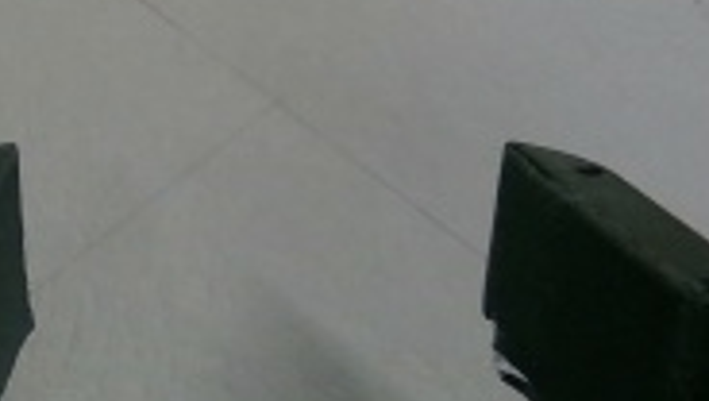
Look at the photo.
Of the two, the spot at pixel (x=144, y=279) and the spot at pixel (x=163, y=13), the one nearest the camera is the spot at pixel (x=144, y=279).
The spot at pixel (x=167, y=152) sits 16.3 centimetres from the camera.
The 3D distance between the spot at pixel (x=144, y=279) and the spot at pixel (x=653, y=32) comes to 12.4 centimetres.
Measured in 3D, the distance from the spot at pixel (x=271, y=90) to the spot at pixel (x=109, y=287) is 5.5 centimetres.
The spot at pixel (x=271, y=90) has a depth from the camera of 17.5 centimetres.
